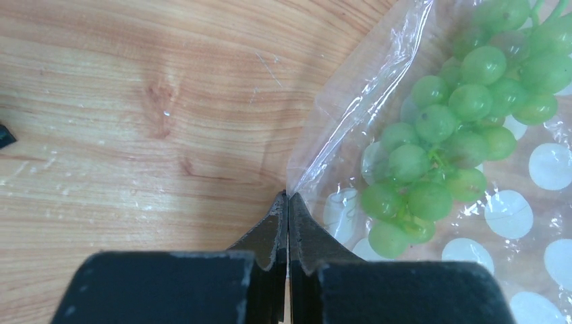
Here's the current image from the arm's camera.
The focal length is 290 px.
Of the two, the surface at [395, 42] and the surface at [133, 57], the farther is the surface at [395, 42].
The distance from the camera to the surface at [338, 67] is 156 millimeters.
From the viewpoint of this photo, the surface at [463, 106] is 147 millimeters away.
The surface at [376, 144] sits 157 millimeters from the camera.
The scene depth at the surface at [14, 193] is 120 millimeters.
